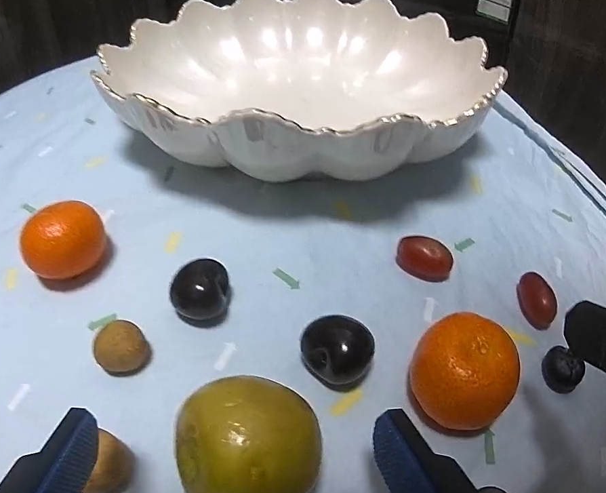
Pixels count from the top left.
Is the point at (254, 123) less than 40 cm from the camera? yes
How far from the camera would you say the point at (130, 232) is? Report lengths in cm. roughly 21.9 cm
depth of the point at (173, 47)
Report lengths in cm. roughly 32.5 cm
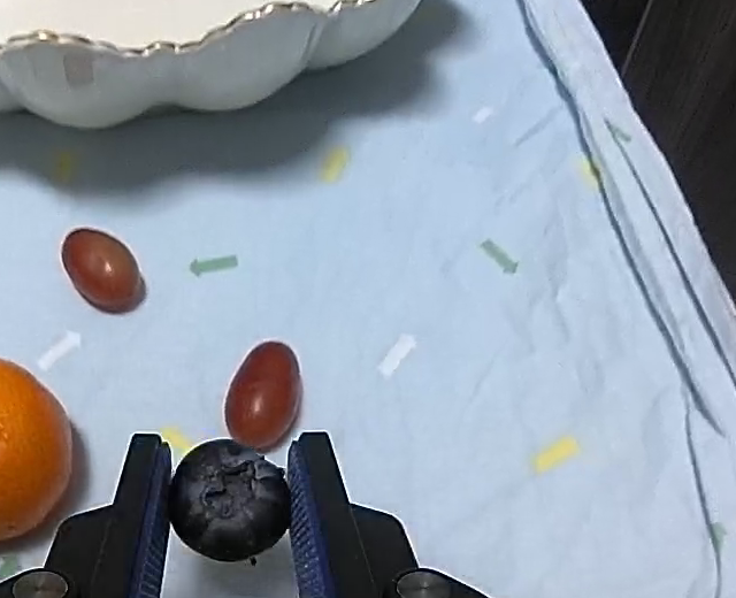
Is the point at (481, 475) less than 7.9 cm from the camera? no
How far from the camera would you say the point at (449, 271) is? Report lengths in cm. roughly 22.1 cm
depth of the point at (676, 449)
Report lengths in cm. roughly 19.1 cm
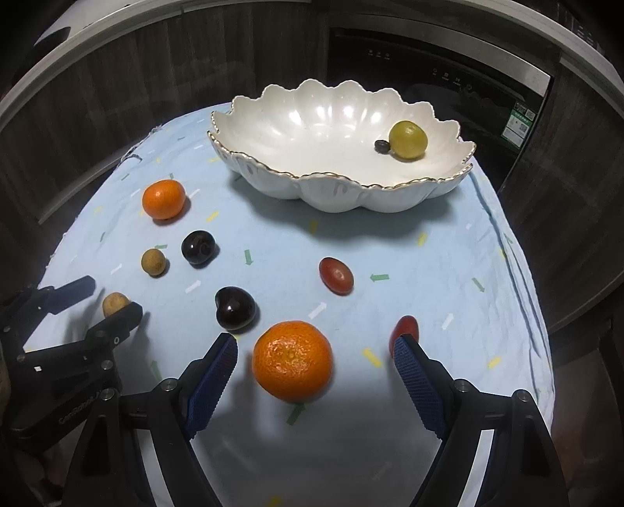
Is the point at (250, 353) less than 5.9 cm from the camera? no
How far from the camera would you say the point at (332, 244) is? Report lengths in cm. roughly 19.5 cm
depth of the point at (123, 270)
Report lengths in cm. roughly 17.4 cm
